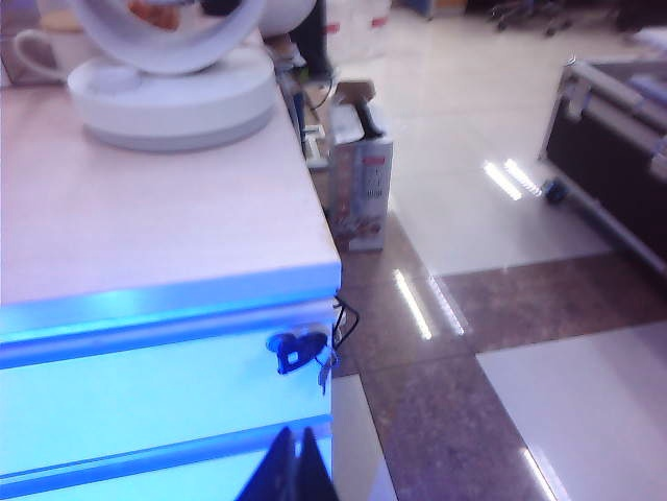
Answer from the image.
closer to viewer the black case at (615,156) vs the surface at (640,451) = surface at (640,451)
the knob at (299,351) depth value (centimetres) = 37
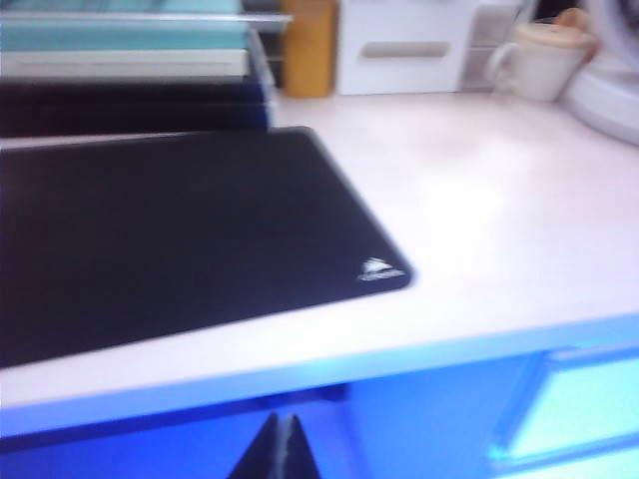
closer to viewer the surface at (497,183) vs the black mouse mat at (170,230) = black mouse mat at (170,230)
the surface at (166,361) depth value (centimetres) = 25
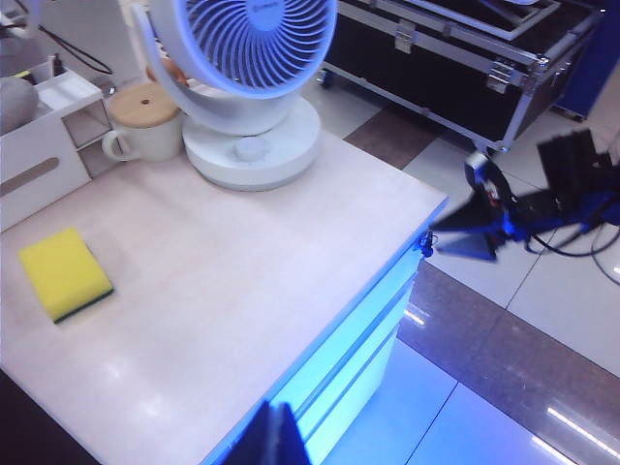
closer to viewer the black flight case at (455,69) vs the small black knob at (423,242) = small black knob
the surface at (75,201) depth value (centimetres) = 61
